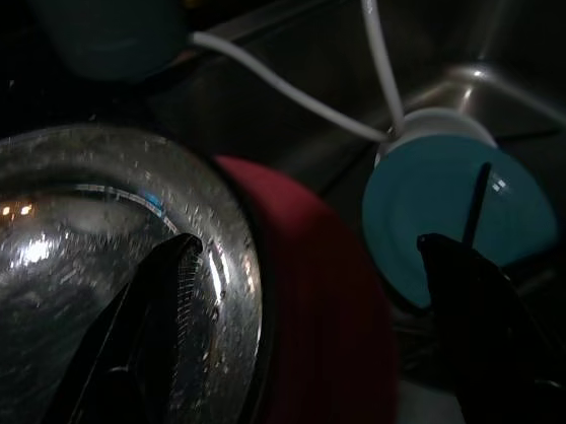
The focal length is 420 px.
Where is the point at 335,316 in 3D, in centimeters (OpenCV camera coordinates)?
(2.4, 4.8, 19.0)

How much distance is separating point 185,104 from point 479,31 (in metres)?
0.435

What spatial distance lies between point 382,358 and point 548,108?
54.7 centimetres

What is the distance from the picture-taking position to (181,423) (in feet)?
0.428

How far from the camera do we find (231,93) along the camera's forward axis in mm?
407

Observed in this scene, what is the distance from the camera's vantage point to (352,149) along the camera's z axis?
55.9 cm

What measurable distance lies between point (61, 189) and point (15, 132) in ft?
0.097

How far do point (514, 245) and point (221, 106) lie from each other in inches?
13.74

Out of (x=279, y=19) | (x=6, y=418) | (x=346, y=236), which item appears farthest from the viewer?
(x=279, y=19)

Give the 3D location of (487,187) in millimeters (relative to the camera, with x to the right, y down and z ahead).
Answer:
(241, -29, 489)

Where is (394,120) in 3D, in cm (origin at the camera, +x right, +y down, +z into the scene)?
(9.5, -7.9, 35.3)

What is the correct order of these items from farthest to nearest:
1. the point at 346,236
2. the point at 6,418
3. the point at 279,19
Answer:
the point at 279,19 > the point at 346,236 > the point at 6,418

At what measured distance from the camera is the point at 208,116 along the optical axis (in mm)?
403

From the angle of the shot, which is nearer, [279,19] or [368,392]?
[368,392]

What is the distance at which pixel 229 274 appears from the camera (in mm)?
149

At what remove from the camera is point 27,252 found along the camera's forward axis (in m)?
0.161

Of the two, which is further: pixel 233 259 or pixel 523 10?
pixel 523 10

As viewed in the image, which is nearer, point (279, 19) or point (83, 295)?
point (83, 295)

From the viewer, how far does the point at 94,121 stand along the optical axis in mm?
165

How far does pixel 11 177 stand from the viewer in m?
0.170

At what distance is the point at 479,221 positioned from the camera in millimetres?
472

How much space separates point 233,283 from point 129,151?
2.65 inches

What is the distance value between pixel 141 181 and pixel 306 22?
0.334 metres
